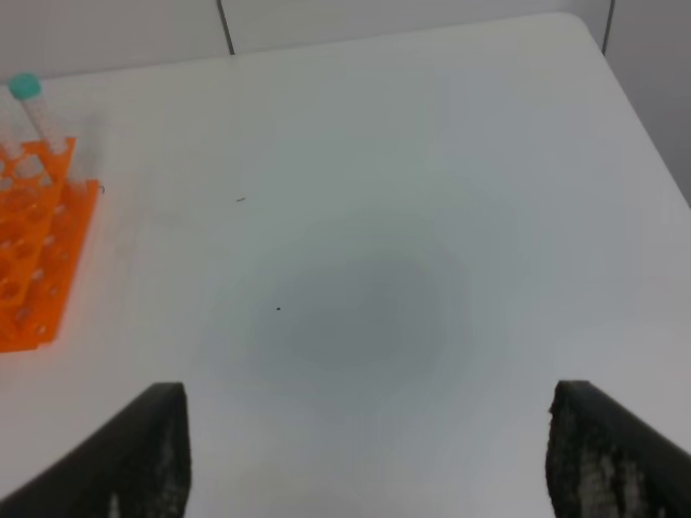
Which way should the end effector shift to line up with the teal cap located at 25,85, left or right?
left

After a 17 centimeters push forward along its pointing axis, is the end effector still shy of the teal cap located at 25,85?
yes

